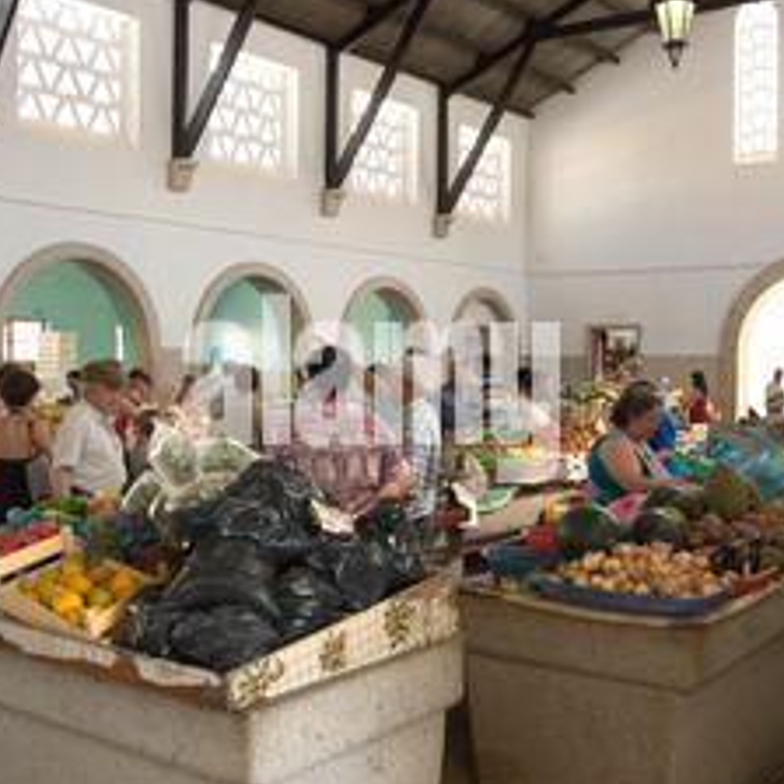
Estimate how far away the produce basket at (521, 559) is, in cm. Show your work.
Endpoints: (482, 559), (561, 559)
Actual span ≈ 29.2 cm
Span in the image = 561 − 482 = 79 px
Focal length ≈ 1060 px
Depth = focal length × actual span / span in the image = 1060 × 29.2 / 79 = 391.8 cm
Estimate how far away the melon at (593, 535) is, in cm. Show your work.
Endpoints: (554, 531), (624, 531)
Actual span ≈ 24.7 cm
Span in the image = 624 − 554 = 70 px
Depth = focal length × actual span / span in the image = 1060 × 24.7 / 70 = 374.0 cm
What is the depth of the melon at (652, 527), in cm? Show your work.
Endpoints: (628, 530), (684, 530)
Actual span ≈ 19.6 cm
Span in the image = 684 − 628 = 56 px
Depth = focal length × actual span / span in the image = 1060 × 19.6 / 56 = 371.0 cm
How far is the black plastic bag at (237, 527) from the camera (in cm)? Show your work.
Endpoints: (174, 523), (315, 541)
Actual span ≈ 37.4 cm
Span in the image = √((315 − 174)² + (541 − 523)²) = 142 px
Depth = focal length × actual span / span in the image = 1060 × 37.4 / 142 = 279.2 cm
